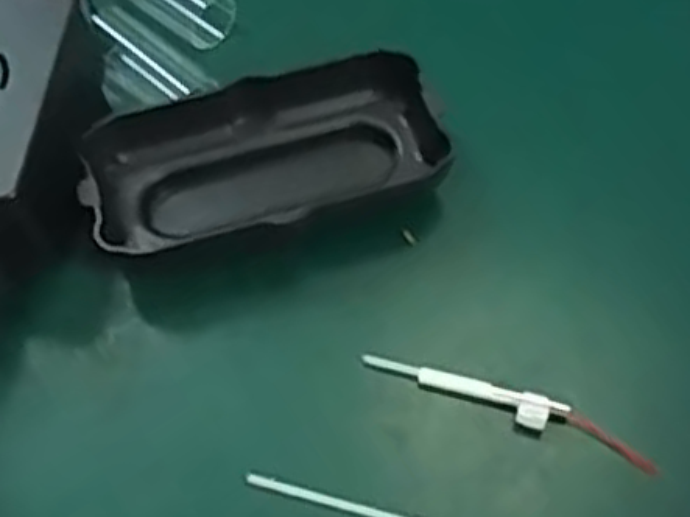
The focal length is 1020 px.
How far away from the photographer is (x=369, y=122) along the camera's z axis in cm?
33.9

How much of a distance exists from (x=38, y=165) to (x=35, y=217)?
0.017 metres

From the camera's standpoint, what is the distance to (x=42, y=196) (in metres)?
0.314

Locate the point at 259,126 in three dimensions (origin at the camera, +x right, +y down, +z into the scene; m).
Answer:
(-0.028, -0.044, 0.338)

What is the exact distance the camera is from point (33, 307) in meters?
0.320

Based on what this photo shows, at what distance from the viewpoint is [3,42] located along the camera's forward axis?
12.15 inches

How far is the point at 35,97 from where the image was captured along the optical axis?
299 millimetres

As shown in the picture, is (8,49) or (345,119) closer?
(8,49)

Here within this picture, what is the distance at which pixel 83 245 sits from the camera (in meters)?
0.327

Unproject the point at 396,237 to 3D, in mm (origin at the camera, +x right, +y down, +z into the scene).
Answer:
(16, -7, 326)

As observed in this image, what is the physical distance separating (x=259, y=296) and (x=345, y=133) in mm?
64

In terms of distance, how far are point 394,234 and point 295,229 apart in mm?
37

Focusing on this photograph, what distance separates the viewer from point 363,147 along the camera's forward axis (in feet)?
1.125

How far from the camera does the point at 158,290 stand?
319mm

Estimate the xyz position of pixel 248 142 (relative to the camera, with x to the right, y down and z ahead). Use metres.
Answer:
(-0.032, -0.038, 0.339)

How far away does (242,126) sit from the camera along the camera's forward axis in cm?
33.7

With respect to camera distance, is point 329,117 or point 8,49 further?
point 329,117

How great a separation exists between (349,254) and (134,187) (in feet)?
0.242

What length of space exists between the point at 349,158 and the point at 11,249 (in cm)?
11.3
